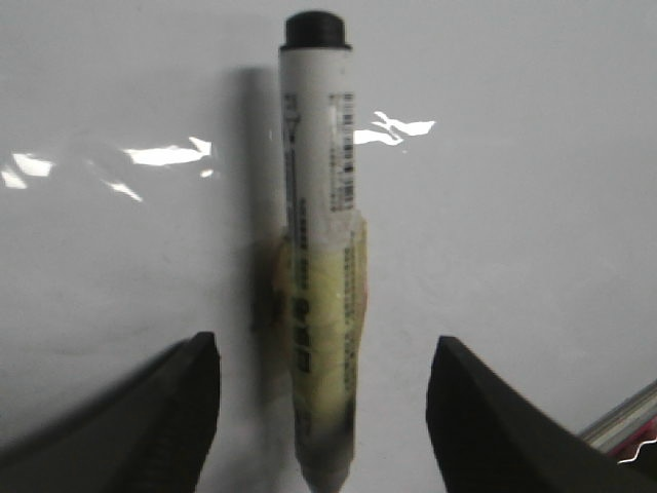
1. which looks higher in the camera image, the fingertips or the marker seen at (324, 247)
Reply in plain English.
In the camera image, the marker seen at (324, 247) appears higher than the fingertips.
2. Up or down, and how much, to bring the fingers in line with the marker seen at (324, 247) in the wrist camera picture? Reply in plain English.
The gripper-frame vertical offset from the gripper line to the marker seen at (324, 247) comes out to 0.037 meters up.
